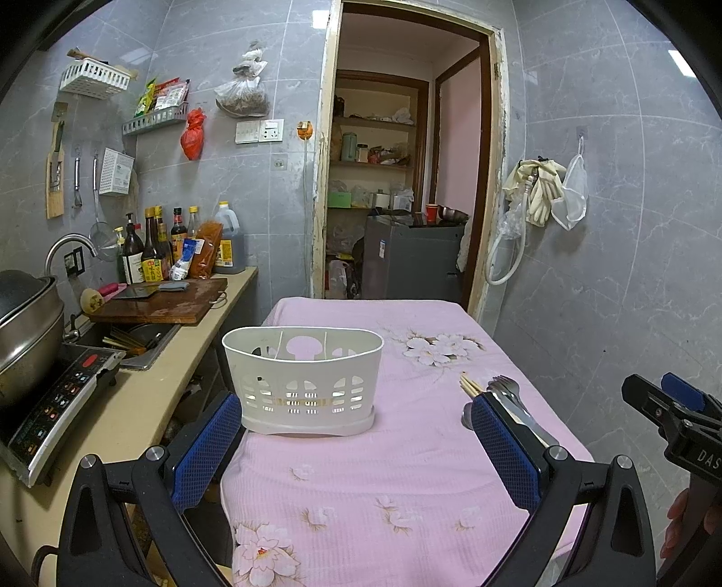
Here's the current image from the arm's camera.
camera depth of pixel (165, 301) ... 593 mm
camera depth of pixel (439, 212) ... 1493 mm
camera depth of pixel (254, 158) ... 814 mm
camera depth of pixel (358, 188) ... 2144 mm
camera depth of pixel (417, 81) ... 1647 mm
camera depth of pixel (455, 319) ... 683 mm
